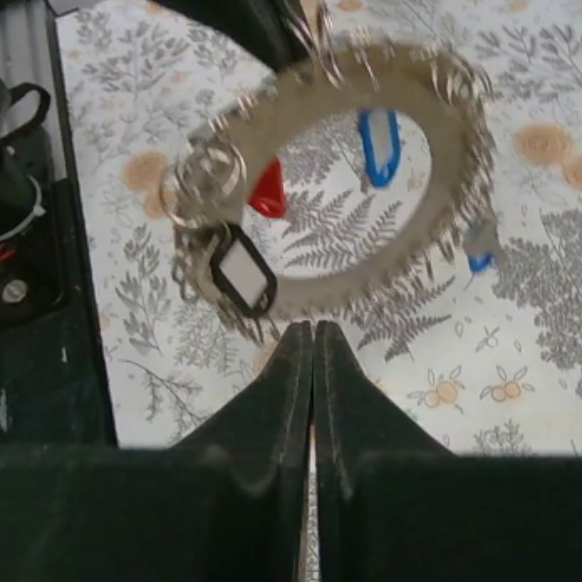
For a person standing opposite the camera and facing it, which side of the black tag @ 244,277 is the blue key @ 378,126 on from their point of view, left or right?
left
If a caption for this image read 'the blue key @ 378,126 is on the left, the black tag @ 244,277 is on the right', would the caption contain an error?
yes
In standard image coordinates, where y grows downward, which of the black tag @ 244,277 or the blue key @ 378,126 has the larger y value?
the black tag
